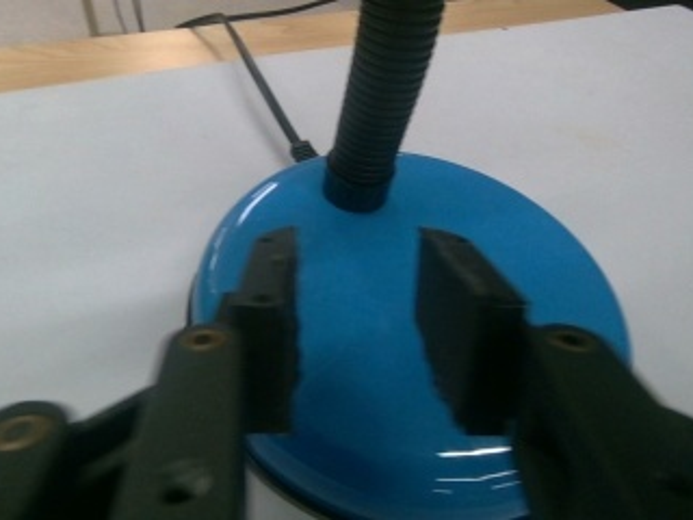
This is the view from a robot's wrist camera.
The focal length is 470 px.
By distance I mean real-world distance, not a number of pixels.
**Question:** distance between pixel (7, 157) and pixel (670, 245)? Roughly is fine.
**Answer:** 12 inches

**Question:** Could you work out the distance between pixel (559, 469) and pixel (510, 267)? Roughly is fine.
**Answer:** 4 inches

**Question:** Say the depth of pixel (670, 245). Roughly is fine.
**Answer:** 9 inches

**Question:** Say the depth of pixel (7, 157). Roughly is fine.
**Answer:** 8 inches

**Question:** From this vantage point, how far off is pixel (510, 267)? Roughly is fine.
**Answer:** 6 inches

